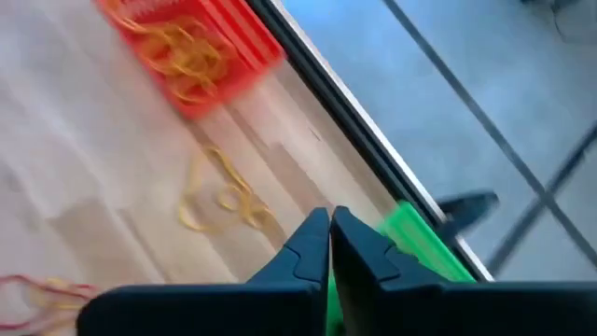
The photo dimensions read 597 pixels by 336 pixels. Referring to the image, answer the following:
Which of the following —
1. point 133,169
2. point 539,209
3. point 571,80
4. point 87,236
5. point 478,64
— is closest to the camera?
point 87,236

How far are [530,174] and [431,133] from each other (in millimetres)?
667

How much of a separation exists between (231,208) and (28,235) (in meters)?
0.16

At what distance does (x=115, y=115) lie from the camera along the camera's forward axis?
0.28 m

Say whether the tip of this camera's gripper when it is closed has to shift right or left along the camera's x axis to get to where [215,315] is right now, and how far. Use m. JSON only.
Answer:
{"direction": "left", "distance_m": 0.021}

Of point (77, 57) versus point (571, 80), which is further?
point (571, 80)

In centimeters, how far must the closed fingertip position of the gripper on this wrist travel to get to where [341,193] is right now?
22.1

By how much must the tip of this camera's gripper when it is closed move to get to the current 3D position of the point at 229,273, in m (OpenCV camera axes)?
(-0.079, 0.076, 0.163)

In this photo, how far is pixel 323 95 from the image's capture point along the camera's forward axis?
0.34m

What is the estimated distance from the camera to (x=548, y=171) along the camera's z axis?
68.55 inches

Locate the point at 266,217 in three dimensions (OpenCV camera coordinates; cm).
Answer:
(-3.7, 4.8, 29.6)

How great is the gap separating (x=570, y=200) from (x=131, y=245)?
223.1 cm

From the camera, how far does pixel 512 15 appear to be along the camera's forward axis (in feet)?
6.78

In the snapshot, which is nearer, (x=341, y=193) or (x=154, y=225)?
(x=154, y=225)

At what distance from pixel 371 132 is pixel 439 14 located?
6.226ft

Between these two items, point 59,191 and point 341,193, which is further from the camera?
point 341,193

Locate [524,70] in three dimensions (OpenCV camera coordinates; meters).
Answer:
(1.419, -0.631, 1.938)

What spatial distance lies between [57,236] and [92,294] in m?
0.06

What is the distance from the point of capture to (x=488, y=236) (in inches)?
58.12

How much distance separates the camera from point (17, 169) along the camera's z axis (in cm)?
24.6

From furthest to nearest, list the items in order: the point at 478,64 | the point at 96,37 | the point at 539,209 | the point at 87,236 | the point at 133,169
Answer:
the point at 478,64, the point at 539,209, the point at 96,37, the point at 133,169, the point at 87,236

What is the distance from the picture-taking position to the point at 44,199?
0.805ft

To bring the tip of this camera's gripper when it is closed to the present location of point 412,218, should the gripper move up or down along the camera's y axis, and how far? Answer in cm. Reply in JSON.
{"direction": "down", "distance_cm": 2.9}

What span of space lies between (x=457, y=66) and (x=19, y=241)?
199.3 centimetres

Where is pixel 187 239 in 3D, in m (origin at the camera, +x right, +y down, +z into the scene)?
(-0.105, 0.063, 0.270)

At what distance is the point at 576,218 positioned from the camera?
1.70 meters

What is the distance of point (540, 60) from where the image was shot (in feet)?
6.63
